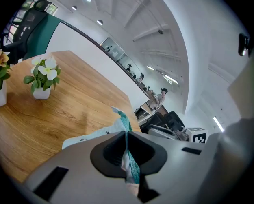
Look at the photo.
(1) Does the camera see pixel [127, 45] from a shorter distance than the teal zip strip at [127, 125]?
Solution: No.
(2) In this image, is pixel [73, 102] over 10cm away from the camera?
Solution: Yes.
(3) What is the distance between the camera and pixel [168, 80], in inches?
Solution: 147.4
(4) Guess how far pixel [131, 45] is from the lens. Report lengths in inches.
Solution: 159.9
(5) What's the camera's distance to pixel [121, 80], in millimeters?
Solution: 801
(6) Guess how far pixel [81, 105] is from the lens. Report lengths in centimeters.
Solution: 25.4
